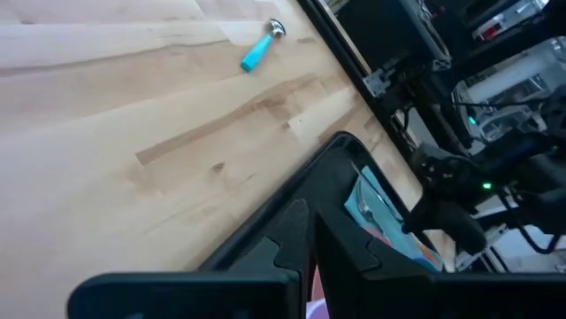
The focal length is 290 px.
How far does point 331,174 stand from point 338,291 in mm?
361

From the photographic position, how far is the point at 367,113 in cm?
64.9

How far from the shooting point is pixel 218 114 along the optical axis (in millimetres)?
333

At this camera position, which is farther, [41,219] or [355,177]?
[355,177]

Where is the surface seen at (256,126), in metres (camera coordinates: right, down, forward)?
(-0.036, -0.047, 0.370)

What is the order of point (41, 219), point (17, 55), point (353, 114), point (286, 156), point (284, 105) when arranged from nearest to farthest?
point (41, 219) → point (17, 55) → point (286, 156) → point (284, 105) → point (353, 114)

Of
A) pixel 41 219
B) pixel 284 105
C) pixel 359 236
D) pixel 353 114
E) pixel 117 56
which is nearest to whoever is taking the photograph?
pixel 359 236

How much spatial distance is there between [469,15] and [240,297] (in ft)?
4.183

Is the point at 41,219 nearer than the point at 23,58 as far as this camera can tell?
Yes

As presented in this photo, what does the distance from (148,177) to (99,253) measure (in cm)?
7.0

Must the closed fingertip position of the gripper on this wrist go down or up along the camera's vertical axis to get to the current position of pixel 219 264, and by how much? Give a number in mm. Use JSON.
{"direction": "down", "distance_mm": 68}

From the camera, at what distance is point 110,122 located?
0.243 meters

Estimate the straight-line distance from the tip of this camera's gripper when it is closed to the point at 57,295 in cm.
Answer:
17.5

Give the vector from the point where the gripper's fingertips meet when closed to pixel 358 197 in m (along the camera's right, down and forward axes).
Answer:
(0.104, 0.034, 0.337)

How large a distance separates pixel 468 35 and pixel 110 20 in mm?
1126

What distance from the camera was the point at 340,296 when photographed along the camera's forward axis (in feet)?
0.236

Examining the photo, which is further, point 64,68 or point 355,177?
point 355,177

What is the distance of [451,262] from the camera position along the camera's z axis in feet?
1.980

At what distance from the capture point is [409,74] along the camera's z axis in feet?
2.038

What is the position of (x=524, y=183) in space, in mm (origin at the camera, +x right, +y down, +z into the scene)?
(275, 24, 325)

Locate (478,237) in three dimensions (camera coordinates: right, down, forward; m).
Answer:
(0.226, 0.088, 0.332)

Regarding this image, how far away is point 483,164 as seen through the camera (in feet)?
1.207

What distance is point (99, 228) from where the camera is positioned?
20.4 centimetres

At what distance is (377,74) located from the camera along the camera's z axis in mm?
740

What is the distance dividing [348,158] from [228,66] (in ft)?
0.798

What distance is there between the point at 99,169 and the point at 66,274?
0.253ft

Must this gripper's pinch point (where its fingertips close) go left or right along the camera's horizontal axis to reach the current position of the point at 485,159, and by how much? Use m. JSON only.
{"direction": "right", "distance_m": 0.250}
